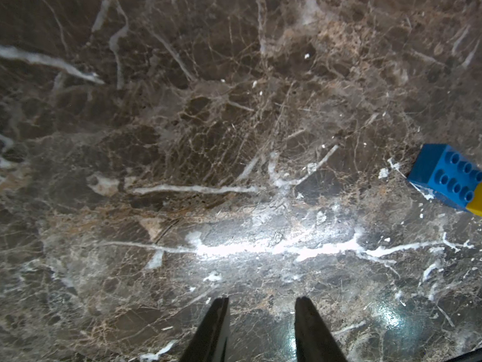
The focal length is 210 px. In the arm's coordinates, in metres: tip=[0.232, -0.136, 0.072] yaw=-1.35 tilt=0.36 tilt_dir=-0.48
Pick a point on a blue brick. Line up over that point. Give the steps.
Blue brick: pixel (442, 171)
Going straight down, the gripper lands at: (241, 243)
Offset right in the picture: about 0.153 m
Offset up in the picture: about 0.048 m
Picture right, in the arm's axes = (cos(yaw), sin(yaw)) = (cos(-1.35), sin(-1.35)) = (0.219, -0.976)
Picture up, in the arm's axes = (-sin(yaw), cos(yaw)) = (0.976, 0.219)
Move = offset right * picture right + offset up * picture up = 0.153 * (0.219, -0.976) + 0.048 * (0.976, 0.219) = (0.080, -0.139) m
Target = tip + move = (0.232, -0.136) + (0.080, -0.139) = (0.312, -0.275) m
Distance to move = sqrt(0.080^2 + (-0.139)^2) = 0.160 m
Lined up already (within 0.02 m)? 0.160 >= 0.02, so no
